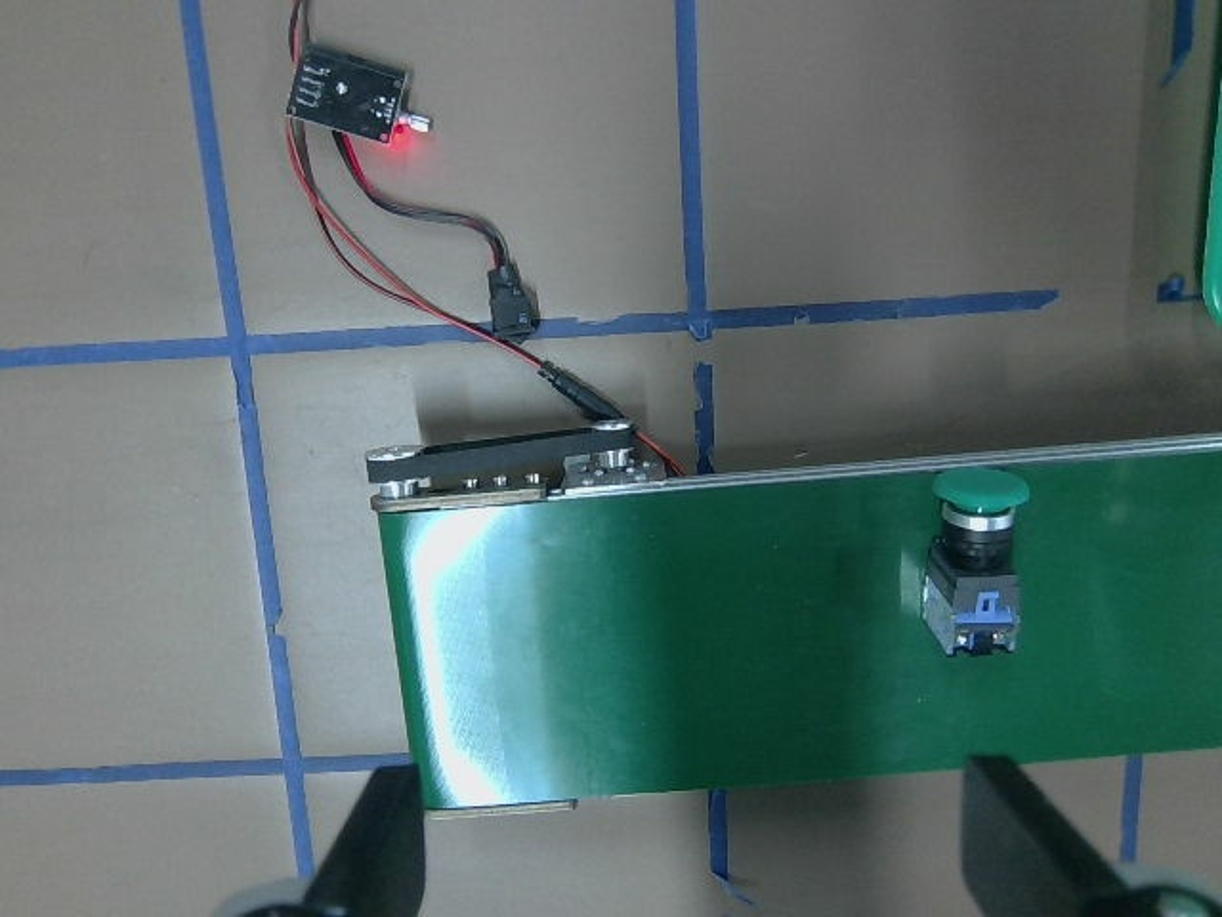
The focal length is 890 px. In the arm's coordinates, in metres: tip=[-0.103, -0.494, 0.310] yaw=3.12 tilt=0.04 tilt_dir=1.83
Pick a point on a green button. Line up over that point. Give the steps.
Green button: pixel (969, 488)
Spot straight below the gripper: (641, 508)
Error right in the picture ≈ 0.144 m
Error up in the picture ≈ 0.009 m
Picture right, in the arm's axes = (cos(yaw), sin(yaw)) = (cos(3.12), sin(3.12)) = (-1.000, 0.022)
Picture up, in the arm's axes = (-sin(yaw), cos(yaw)) = (-0.022, -1.000)
Move = error right × picture right + error up × picture up = 0.144 × (-1.000, 0.022) + 0.009 × (-0.022, -1.000) = (-0.144, -0.006) m
Target = tip + move = (-0.103, -0.494) + (-0.144, -0.006) = (-0.247, -0.500) m
Distance to move = √((-0.144)² + (-0.006)²) = 0.144 m
Lined up to begin with (within 0.02 m)? 0.144 ≥ 0.02, so no
